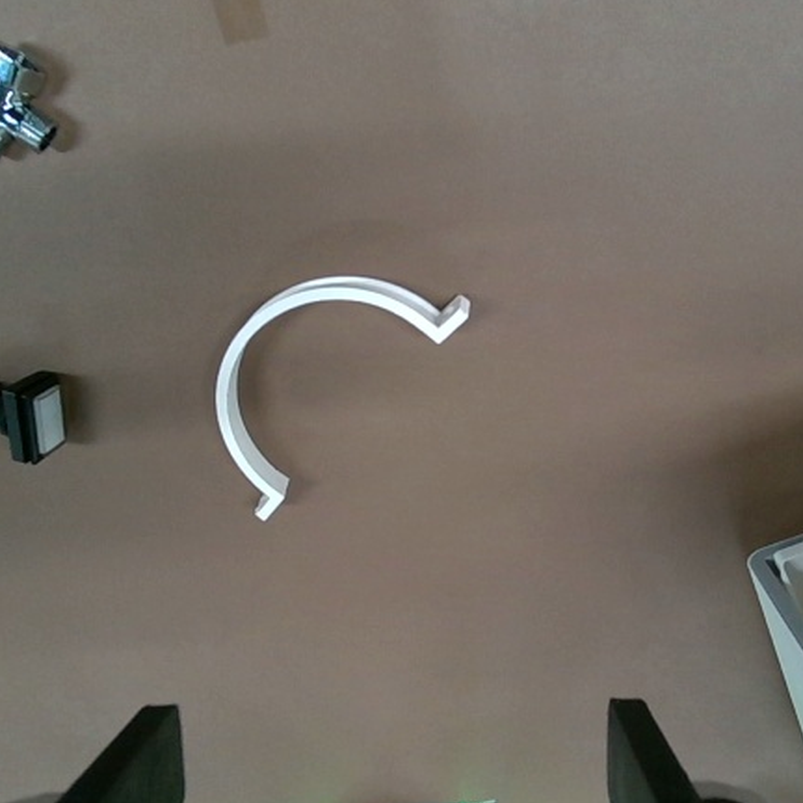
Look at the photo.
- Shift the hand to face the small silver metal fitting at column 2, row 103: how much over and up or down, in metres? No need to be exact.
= left: 0.22 and up: 0.22
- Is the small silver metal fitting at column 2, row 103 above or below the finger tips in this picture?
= above
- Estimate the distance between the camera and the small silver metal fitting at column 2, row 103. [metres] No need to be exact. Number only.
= 0.36
